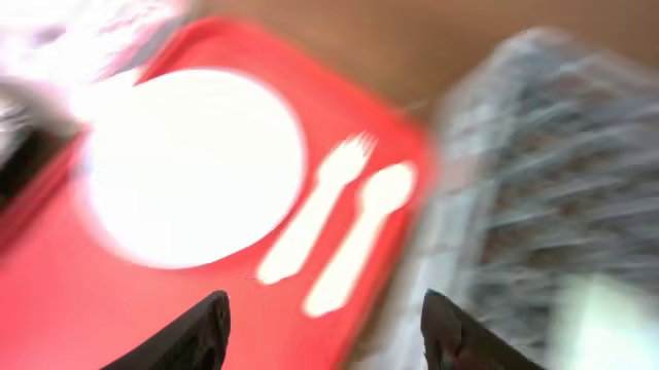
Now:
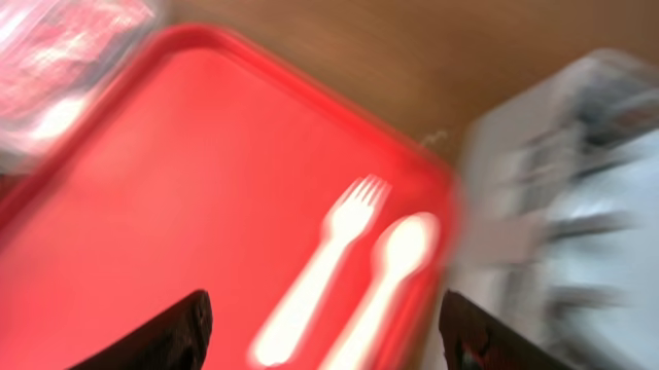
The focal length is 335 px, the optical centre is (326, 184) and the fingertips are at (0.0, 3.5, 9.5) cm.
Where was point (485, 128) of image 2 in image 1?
[454, 98]
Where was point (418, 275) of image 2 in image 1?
[400, 210]
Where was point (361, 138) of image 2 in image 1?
[354, 102]
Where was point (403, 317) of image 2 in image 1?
[386, 242]
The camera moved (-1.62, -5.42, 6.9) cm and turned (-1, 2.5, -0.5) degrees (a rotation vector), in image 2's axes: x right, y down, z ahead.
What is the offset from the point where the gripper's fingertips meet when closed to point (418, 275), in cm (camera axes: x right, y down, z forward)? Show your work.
Same point in image 1: (400, 210)
Lens distortion: small
Without the rotation = (400, 210) rotated by (1, -2.5, 0.5) degrees = (385, 205)
Parallax in y = 205 - 275 = -70 px
Pixels from centre = 205 - 184 = 21 px
Depth = (focal length * move down - pixels from centre * move ahead) / parallax = (335 * (-5.42) - 21 * 6.9) / (-70) = (-1815.7 - 144.9) / (-70) = -1960.6 / (-70) = 28.0 cm
Right of the camera = (x - centre x) * depth / focal length = (418 - 326) * 28.0 / 335 = 7.7 cm
Down from the camera = (y - centre y) * depth / focal length = (275 - 184) * 28.0 / 335 = 7.6 cm
Offset = (right, down, depth) - fingertips = (7.7, 7.6, 28.0) - (0.0, 3.5, 9.5) = (7.7, 4.1, 18.5) cm
Between the fingers? no
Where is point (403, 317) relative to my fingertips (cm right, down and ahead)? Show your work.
Same point in image 1: (386, 242)
Lens distortion: small
Without the rotation = (386, 242) rotated by (1, -2.5, 0.5) degrees = (370, 236)
Parallax in y = 236 - 317 = -81 px
Pixels from centre = 236 - 184 = 52 px
Depth = (focal length * move down - pixels from centre * move ahead) / parallax = (335 * (-5.42) - 52 * 6.9) / (-81) = (-1815.7 - 358.8) / (-81) = -2174.5 / (-81) = 26.8 cm
Right of the camera = (x - centre x) * depth / focal length = (403 - 326) * 26.8 / 335 = 6.2 cm
Down from the camera = (y - centre y) * depth / focal length = (317 - 184) * 26.8 / 335 = 10.6 cm
Offset = (right, down, depth) - fingertips = (6.2, 10.6, 26.8) - (0.0, 3.5, 9.5) = (6.2, 7.1, 17.3) cm
Between the fingers? no
